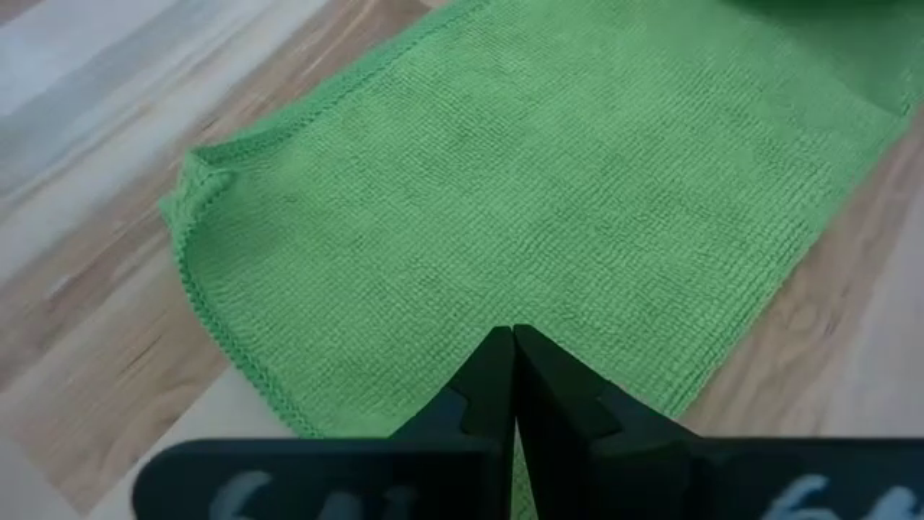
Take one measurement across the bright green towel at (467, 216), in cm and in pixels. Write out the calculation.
Real size: about 20.3 cm
Endpoints: (168, 223), (836, 208)
Size in the image = sqrt((836 - 168)^2 + (223 - 208)^2) = 668 px
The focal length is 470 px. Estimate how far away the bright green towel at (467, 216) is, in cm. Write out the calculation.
Distance = focal length * real size / size in the image = 470 * 20.3 / 668 = 14.3 cm
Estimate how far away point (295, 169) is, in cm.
14.8
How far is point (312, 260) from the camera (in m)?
0.14
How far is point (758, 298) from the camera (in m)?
0.13
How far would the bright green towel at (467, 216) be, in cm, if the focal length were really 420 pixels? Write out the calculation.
Distance = focal length * real size / size in the image = 420 * 20.3 / 668 = 12.8 cm
